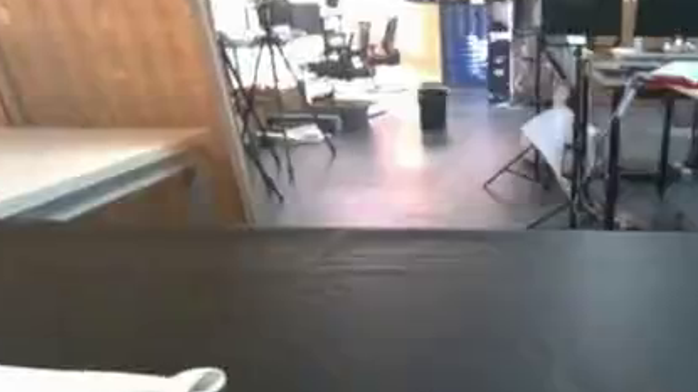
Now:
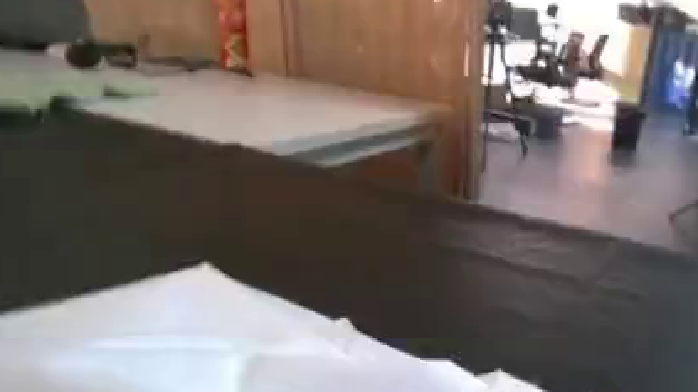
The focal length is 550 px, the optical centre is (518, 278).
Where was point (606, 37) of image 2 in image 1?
[395, 21]
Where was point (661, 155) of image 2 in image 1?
[471, 128]
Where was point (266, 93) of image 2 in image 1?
out of view
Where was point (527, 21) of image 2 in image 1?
[310, 15]
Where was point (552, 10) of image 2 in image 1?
[331, 2]
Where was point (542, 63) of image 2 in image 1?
[334, 56]
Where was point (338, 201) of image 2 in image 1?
[64, 250]
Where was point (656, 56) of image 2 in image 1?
[448, 32]
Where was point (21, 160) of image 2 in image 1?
out of view
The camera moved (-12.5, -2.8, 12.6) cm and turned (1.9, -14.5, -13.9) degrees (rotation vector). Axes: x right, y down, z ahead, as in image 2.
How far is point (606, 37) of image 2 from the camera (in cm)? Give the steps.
In image 1: (395, 21)
Lens distortion: small
Without the rotation = (395, 21) rotated by (-1.9, 14.5, 13.9) degrees = (597, 40)
Parallax in x = 597 - 606 = -9 px, too small to triangulate
Depth by eye ~ 639.4 cm
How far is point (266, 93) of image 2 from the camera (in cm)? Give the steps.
In image 1: out of view, so can't triangulate
Depth by eye ~ 109.5 cm
